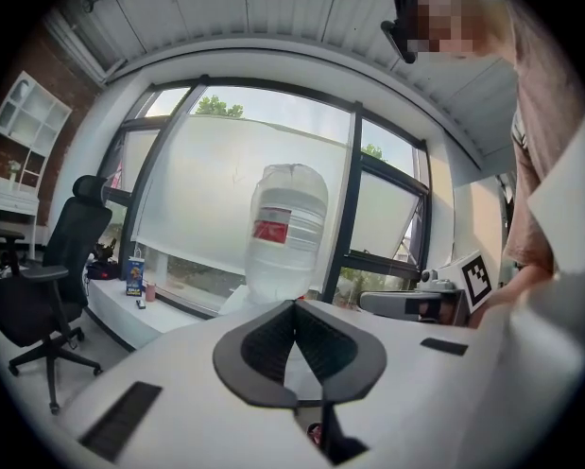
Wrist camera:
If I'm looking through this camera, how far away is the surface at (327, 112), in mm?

1089

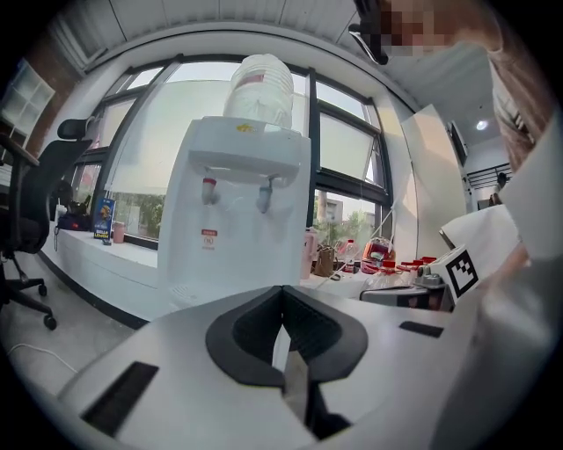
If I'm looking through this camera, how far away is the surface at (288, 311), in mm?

87

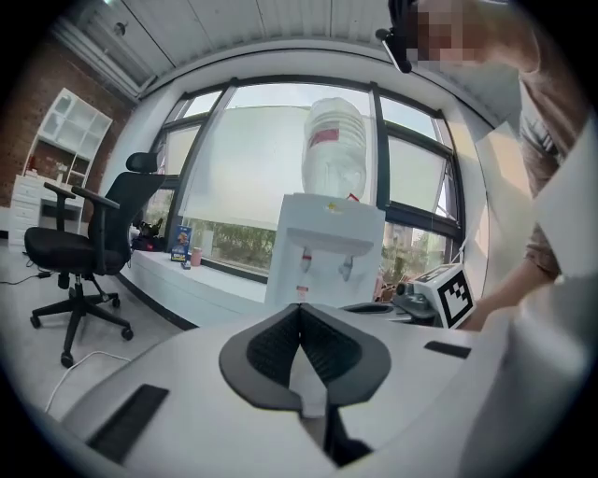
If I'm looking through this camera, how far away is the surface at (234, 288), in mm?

726

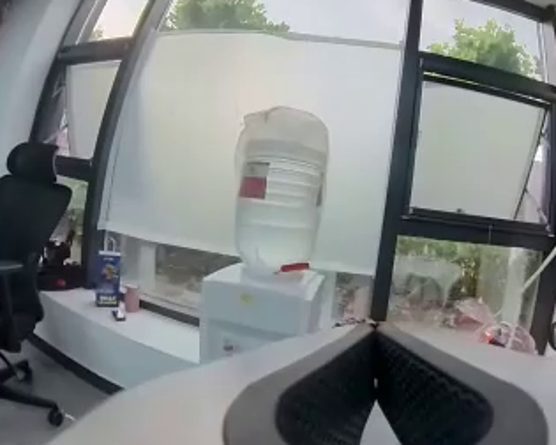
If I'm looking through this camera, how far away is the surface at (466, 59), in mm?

1038

